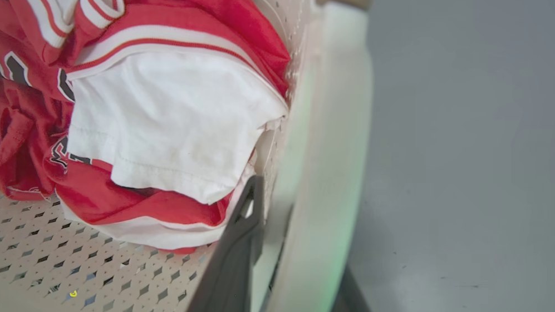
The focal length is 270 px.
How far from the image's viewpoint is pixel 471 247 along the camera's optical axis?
0.477m

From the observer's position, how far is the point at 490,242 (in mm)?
469

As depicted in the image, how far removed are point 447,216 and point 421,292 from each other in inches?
6.67

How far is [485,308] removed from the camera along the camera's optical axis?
50.2cm

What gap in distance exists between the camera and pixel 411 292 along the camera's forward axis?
1.696 ft

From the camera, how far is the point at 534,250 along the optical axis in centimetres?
46.0

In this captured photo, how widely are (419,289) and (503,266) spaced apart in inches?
5.97

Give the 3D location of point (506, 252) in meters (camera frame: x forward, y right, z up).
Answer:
(0.470, 0.405, -0.170)

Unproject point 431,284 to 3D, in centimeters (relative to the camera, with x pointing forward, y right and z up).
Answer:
(50.8, 29.1, -24.4)

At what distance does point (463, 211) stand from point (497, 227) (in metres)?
0.068

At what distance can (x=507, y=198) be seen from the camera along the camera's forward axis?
434 millimetres

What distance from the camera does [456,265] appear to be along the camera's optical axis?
0.490 metres

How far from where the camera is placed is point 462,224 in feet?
1.531

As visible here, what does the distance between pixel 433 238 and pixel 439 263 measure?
5.8 cm

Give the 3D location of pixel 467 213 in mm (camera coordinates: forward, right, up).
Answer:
(458, 322, -98)

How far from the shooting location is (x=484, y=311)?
50.4cm

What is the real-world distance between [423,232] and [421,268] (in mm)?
80
